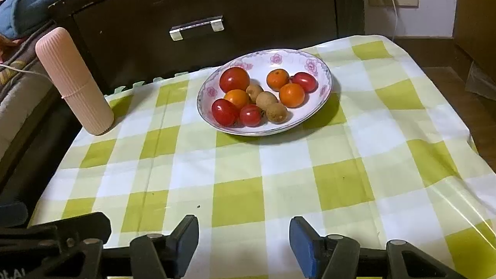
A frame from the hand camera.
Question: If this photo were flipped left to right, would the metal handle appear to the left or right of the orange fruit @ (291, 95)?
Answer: right

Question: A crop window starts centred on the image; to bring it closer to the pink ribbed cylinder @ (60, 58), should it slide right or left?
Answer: left

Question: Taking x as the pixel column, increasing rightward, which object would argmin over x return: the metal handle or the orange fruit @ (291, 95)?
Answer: the metal handle

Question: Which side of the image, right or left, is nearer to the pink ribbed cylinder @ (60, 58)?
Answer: left

